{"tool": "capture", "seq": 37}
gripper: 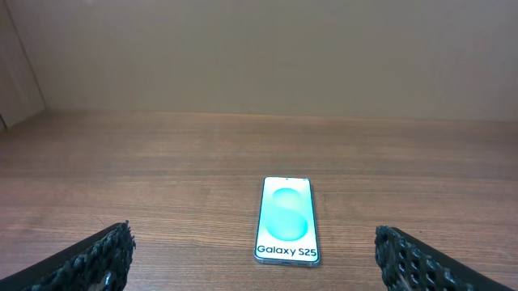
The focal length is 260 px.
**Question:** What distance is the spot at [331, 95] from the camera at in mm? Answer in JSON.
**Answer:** {"result_mm": 598}

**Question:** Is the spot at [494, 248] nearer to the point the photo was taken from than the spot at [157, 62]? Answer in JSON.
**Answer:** {"result": true}

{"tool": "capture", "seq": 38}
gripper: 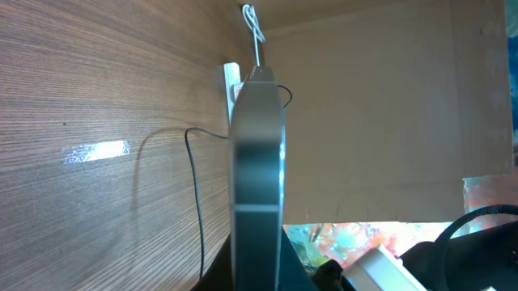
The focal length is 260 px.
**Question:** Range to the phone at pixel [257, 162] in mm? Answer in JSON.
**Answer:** {"result_mm": 54}

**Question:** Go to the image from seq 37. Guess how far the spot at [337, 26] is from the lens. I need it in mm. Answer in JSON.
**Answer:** {"result_mm": 522}

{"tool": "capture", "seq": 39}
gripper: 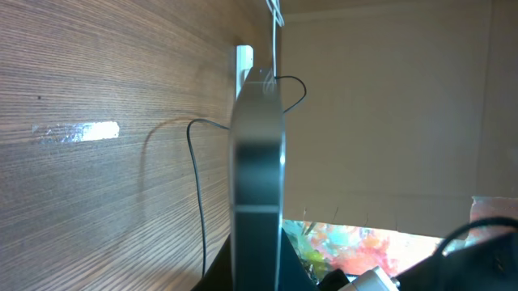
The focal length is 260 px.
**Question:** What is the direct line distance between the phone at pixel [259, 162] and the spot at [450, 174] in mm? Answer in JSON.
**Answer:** {"result_mm": 1010}

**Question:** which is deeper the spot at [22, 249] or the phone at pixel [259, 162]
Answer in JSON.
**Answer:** {"result": "spot at [22, 249]"}

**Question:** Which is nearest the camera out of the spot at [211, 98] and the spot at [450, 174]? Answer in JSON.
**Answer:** {"result": "spot at [211, 98]"}

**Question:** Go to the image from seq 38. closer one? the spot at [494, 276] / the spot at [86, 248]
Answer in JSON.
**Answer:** {"result": "spot at [494, 276]"}

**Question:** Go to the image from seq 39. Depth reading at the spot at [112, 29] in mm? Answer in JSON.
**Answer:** {"result_mm": 286}

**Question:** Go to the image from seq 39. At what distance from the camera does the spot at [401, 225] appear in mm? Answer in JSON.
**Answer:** {"result_mm": 913}

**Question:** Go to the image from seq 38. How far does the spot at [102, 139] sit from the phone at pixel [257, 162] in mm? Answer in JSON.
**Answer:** {"result_mm": 307}

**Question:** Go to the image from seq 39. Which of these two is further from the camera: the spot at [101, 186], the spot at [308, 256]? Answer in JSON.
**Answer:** {"result": "spot at [308, 256]"}

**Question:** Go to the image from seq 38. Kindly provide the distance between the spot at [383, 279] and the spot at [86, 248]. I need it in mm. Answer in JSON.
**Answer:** {"result_mm": 284}

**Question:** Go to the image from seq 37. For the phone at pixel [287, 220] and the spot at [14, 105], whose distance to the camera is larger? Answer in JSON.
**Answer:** {"result": "spot at [14, 105]"}

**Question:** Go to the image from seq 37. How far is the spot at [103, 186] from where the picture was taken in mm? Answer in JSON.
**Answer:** {"result_mm": 387}

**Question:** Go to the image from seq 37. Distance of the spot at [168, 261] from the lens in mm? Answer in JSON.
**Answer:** {"result_mm": 279}

